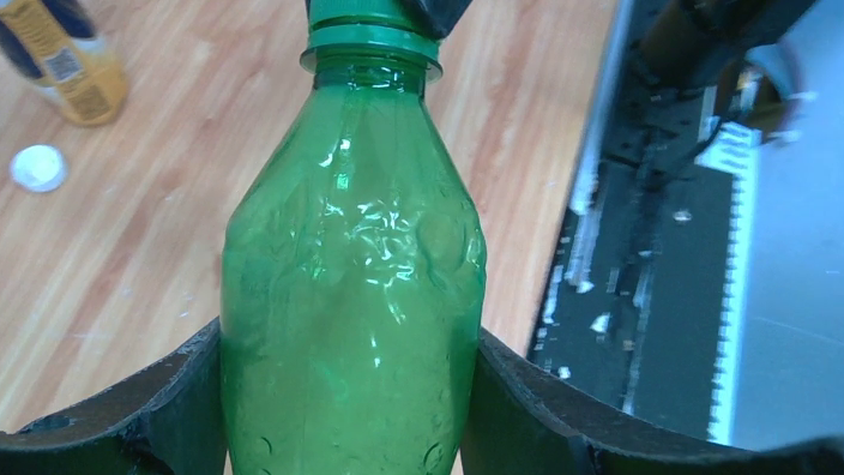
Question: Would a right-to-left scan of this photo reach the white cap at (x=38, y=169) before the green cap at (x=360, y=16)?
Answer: no

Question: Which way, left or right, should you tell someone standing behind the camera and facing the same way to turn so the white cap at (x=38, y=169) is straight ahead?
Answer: left

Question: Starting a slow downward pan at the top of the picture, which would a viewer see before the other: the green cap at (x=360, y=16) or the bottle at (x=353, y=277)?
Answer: the green cap

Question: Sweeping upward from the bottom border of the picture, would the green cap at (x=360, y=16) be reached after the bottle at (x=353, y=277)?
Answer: yes

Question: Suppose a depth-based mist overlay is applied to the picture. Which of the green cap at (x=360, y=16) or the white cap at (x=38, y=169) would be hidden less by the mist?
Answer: the green cap

